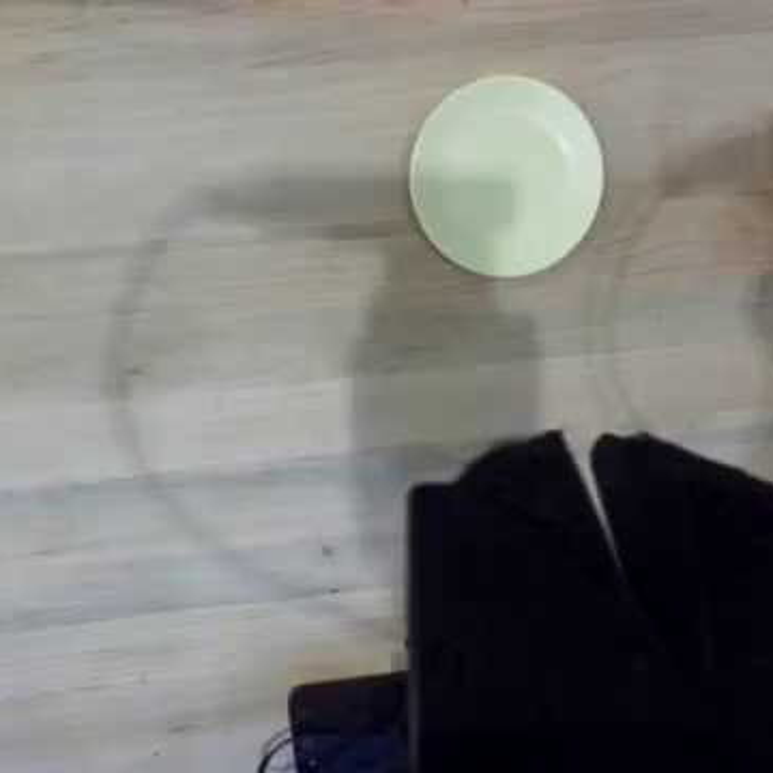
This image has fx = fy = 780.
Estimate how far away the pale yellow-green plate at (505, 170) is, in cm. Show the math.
True size ≈ 11.5 cm
Edge pixels: (506, 76), (506, 275)
Apparent size = 275 - 76 = 199 px
Distance = focal length × true size / apparent size = 780 × 11.5 / 199 = 45.1 cm
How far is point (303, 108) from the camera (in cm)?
45.4
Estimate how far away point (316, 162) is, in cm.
45.9
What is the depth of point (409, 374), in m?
0.483
